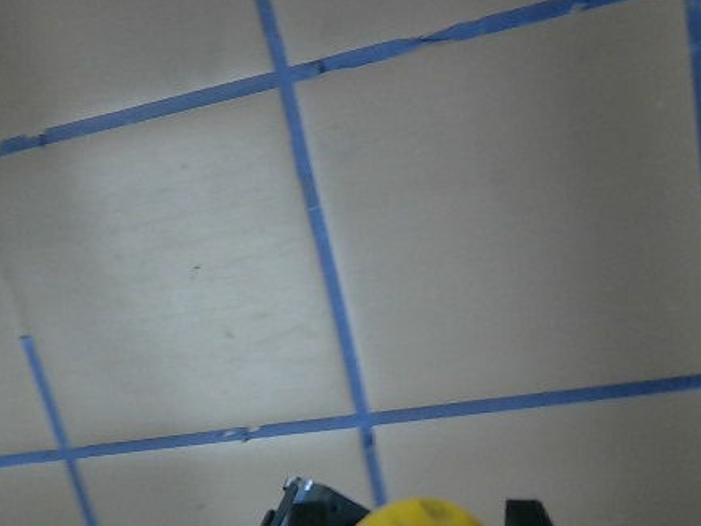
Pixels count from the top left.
**Let me know the depth of the point at 586,164.
[A] 18 inches
[B] 27 inches**
A

**What is the distance between the camera and the point at 114,442?
[A] 23 inches
[B] 50 inches**
A

**Is it the case that the point at 386,139 is closer to the camera than the point at 70,356?
[A] No
[B] Yes**
B

**depth from camera for the point at 203,238
[A] 43 inches
[B] 91 inches
[C] 193 inches
[D] 20 inches**
D

**What is the distance between the point at 114,442 and the point at 586,164, measured point to point?
[A] 16 inches
[B] 9 inches**
A

**So how far away from us is the point at 402,376 in this picture?
[A] 20 inches
[B] 38 inches**
A

